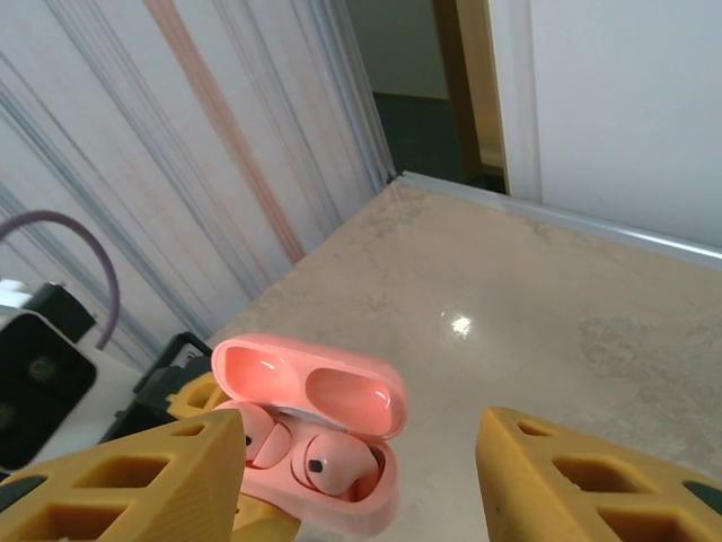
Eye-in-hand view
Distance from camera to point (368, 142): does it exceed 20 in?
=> Yes.
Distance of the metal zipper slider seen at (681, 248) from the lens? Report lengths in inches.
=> Can't see any metal zipper slider.
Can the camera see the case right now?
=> Yes.
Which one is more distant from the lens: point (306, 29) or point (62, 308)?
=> Point (306, 29).
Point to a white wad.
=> Not in the image.
